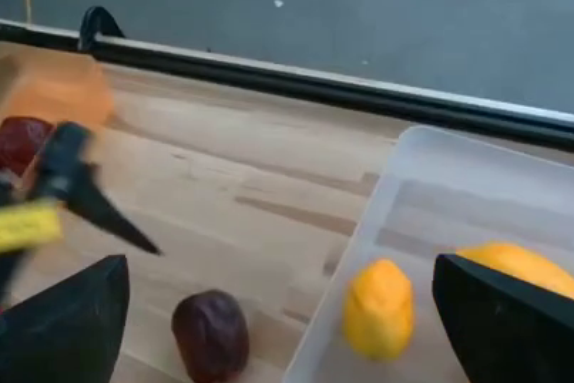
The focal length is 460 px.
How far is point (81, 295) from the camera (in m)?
0.082
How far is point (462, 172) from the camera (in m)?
0.423
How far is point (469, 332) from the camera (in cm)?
9.3
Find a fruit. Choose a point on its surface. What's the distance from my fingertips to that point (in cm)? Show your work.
Where the fingertips would meet: pixel (291, 275), depth ~ 10.9 cm
Fruit: pixel (208, 328), depth ~ 37.0 cm
Ahead = object depth - fingertip depth = 37.0 - 10.9 = 26.1 cm
Right of the fingertips ~ -4.1 cm
Down from the fingertips ~ 8.7 cm
Distance = sqrt(ahead**2 + right**2 + down**2) = sqrt(26.1**2 + (-4.1)**2 + 8.7**2) = 27.8 cm
